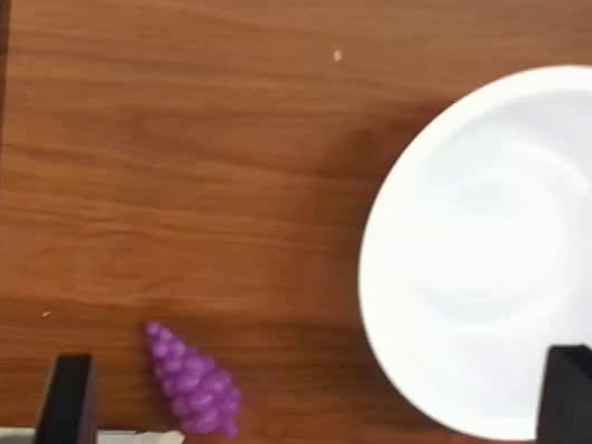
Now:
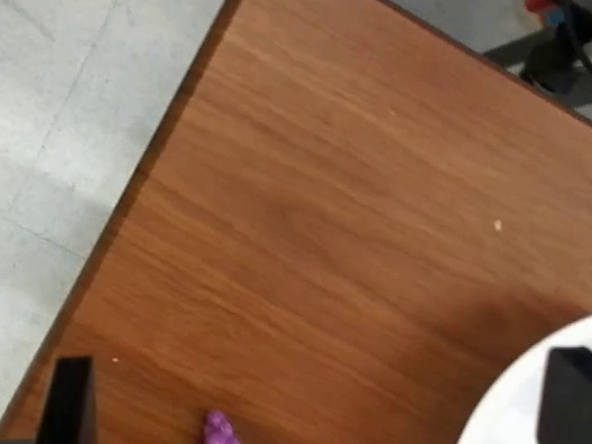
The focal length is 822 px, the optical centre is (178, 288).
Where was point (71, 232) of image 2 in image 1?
hidden
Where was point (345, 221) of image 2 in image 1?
[197, 109]
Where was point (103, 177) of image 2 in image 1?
hidden
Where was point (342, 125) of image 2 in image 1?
[157, 22]
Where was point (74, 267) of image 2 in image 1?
hidden
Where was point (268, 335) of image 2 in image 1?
[170, 238]
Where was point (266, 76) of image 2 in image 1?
[68, 6]
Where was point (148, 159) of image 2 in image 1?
out of view
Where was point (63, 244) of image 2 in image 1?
hidden
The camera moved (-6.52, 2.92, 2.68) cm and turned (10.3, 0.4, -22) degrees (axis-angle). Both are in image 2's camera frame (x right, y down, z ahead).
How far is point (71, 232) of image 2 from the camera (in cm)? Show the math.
Match in image 1: hidden, so can't triangulate
Estimated depth ≈ 120.0 cm
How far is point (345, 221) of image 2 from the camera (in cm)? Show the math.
Match in image 1: (197, 109)
Lens distortion: small
With the camera's turn undone = (197, 109) rotated by (-10.3, -0.4, 22) degrees = (228, 275)
Disparity in x = 228 − 345 = -117 px
Pixels from centre = 228 − 178 = 50 px
Depth = (focal length × move right − pixels from centre × move ahead) ÷ disparity = (822 × (-6.52) − 50 × 2.68) ÷ (-117) = (-5359.44 − 134) ÷ (-117) = -5493.44 ÷ (-117) = 47.0 cm
